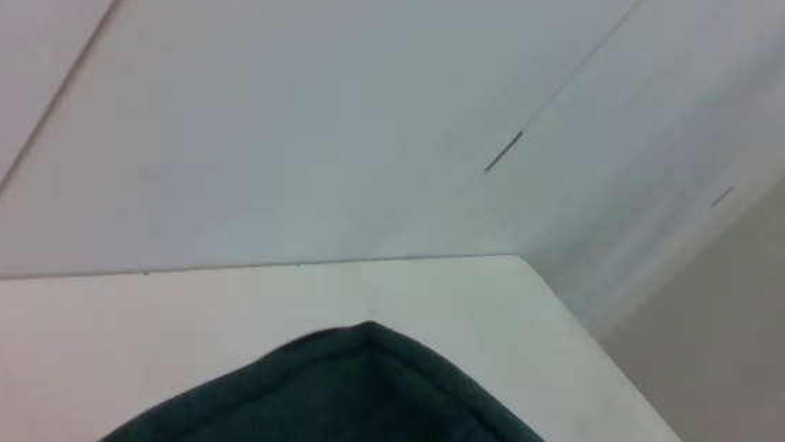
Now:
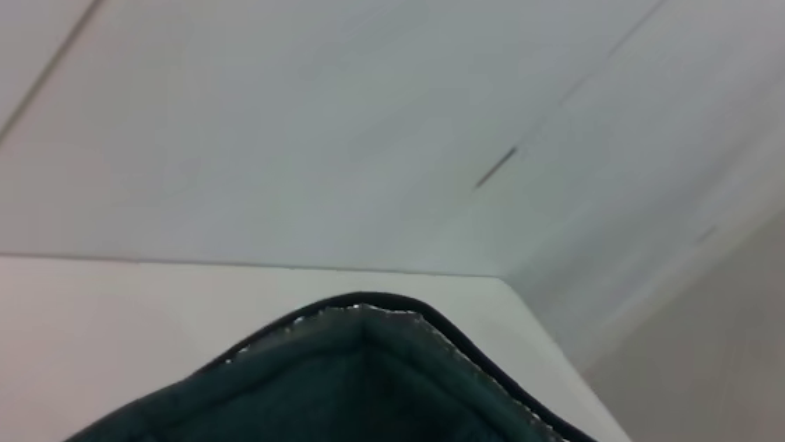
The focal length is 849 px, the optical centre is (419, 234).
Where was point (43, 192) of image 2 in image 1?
[58, 211]
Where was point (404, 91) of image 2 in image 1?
[407, 87]
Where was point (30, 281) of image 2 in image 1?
[50, 297]
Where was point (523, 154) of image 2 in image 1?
[530, 136]
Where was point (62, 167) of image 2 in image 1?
[74, 186]
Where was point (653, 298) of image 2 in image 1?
[669, 262]
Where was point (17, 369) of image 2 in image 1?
[44, 386]
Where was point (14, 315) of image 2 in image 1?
[38, 332]
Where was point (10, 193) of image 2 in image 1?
[26, 215]
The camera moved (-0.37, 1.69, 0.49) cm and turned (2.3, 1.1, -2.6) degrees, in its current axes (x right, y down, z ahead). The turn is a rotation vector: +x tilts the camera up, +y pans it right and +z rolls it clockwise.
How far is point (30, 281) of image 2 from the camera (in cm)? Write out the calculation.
Same point in image 1: (50, 297)
Lens distortion: small
With the camera's turn undone = (50, 297) rotated by (-2.3, -1.1, 2.6) degrees = (26, 315)
Parallax in y = 315 - 281 = 34 px
Pixels from centre = 315 - 234 = 81 px
Depth = (focal length * move down - pixels from centre * move ahead) / parallax = (849 * 1.69 - 81 * 0.49) / 34 = (1434.81 - 39.69) / 34 = 1395.12 / 34 = 41.0 cm
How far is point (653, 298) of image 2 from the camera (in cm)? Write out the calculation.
Same point in image 1: (669, 262)
Lens distortion: small
With the camera's turn undone = (669, 262) rotated by (-2.3, -1.1, 2.6) degrees = (650, 307)
Parallax in y = 307 - 298 = 9 px, too small to triangulate
Depth: about 148.2 cm
